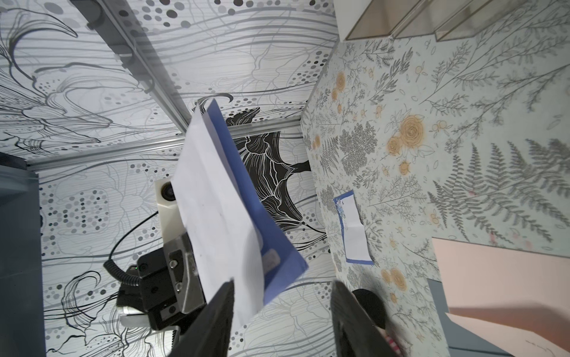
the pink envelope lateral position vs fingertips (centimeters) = right by 24
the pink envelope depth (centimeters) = 22
